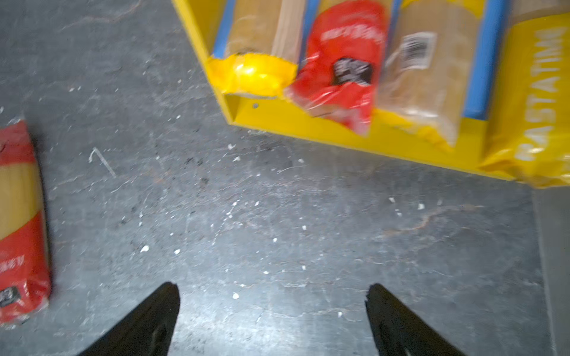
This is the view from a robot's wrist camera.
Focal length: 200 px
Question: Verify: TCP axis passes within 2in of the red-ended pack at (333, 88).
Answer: nope

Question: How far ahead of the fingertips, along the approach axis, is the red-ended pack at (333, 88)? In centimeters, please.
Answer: 11.3cm

